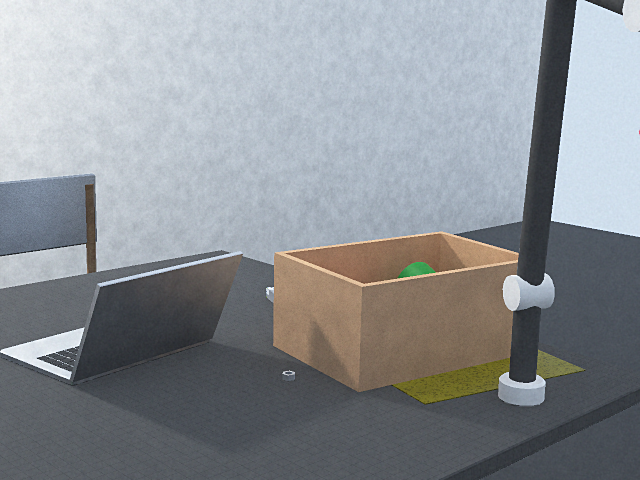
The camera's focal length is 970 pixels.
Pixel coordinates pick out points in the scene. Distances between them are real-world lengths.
Prompt: How far is point (x=139, y=312) to point (x=121, y=362)?
Response: 0.3 ft

Prompt: How far is point (x=358, y=375) to the laptop at (x=136, y=322)?
Response: 1.2 ft

Prompt: How far is point (x=6, y=355) to point (x=34, y=343)?
Response: 0.2 ft

Prompt: How far is point (x=180, y=335) to point (x=397, y=271)?
Response: 1.4 ft

Prompt: What is the distance between the camera and point (x=121, y=362)?
Response: 5.2 ft

Prompt: Camera distance of the laptop at (x=136, y=322)?
Response: 5.1 ft

Prompt: If I'm looking through this camera, how far away is point (x=397, y=271)?
Response: 6.0 ft

Prompt: What's the depth of point (x=139, y=312) in this frame?
Response: 5.1 ft

